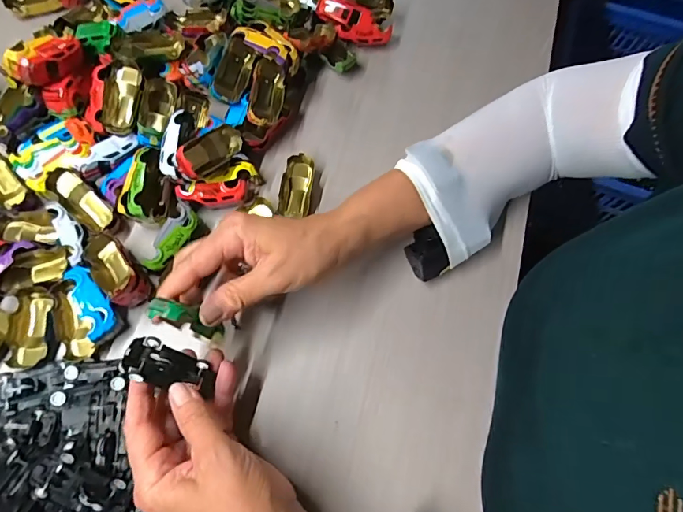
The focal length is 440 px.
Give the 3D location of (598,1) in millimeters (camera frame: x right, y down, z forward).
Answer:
(509, -506, 868)

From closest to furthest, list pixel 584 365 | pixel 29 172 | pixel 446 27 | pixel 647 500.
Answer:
pixel 647 500 → pixel 584 365 → pixel 29 172 → pixel 446 27

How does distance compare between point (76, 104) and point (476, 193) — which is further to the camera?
point (76, 104)

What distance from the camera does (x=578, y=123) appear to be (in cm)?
35.1

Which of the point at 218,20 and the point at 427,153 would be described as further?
the point at 218,20

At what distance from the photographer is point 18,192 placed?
39.8 cm

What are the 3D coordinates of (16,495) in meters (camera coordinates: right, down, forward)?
(-0.215, 0.159, 0.290)

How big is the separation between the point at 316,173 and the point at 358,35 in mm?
162

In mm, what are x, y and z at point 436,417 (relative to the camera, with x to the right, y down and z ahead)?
(76, 130, 352)

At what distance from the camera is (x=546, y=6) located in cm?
83.3

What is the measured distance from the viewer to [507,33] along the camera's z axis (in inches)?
33.86

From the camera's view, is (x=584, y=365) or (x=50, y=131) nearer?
(x=584, y=365)

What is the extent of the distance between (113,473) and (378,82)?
44.4 centimetres

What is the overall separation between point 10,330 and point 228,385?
0.191 meters

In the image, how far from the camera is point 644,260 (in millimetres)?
238

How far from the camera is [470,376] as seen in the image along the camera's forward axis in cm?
35.9

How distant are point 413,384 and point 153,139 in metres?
0.319

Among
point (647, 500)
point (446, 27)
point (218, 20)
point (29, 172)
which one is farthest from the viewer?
point (446, 27)

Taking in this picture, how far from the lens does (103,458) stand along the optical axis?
30.7 cm

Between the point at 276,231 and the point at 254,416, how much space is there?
152 millimetres

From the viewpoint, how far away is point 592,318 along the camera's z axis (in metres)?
0.243

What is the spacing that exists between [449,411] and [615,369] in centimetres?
15.6

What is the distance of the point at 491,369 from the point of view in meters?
0.359
